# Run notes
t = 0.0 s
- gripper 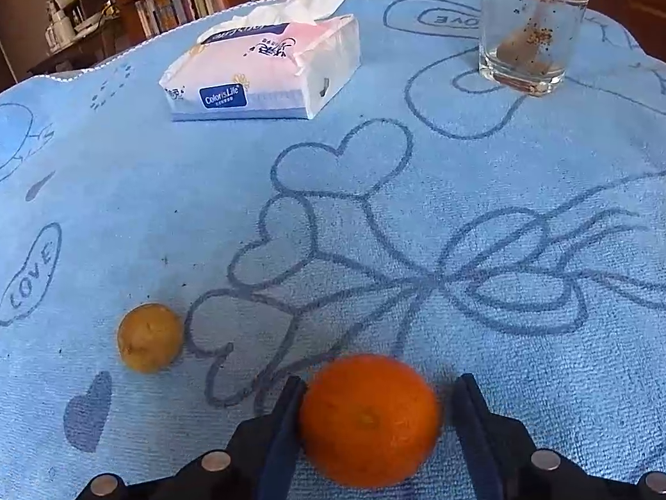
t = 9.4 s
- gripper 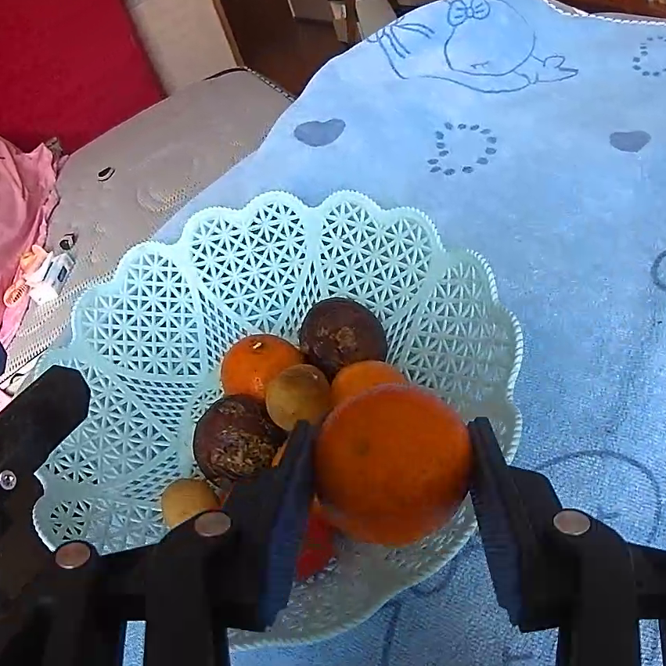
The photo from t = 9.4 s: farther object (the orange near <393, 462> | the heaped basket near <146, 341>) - The heaped basket
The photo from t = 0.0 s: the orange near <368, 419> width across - 39 mm
